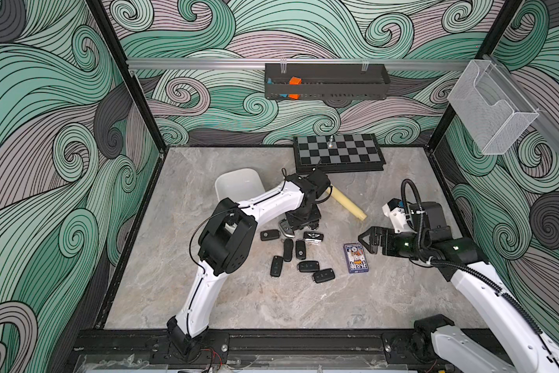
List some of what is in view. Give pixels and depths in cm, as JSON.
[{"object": "black Bentley key fob", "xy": [309, 236], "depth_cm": 95.2}, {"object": "black plain key fob", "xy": [288, 243], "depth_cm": 93.6}, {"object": "blue playing cards box", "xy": [354, 253], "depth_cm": 90.3}, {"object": "black VW flip key", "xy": [301, 248], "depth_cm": 92.5}, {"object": "black silver chessboard", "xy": [321, 153], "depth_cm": 116.3}]
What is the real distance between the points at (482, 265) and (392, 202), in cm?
25.8
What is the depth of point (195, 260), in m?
0.910
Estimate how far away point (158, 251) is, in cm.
92.7
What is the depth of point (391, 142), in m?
1.278
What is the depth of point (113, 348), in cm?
76.2
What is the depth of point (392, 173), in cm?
114.5
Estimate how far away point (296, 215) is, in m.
0.829
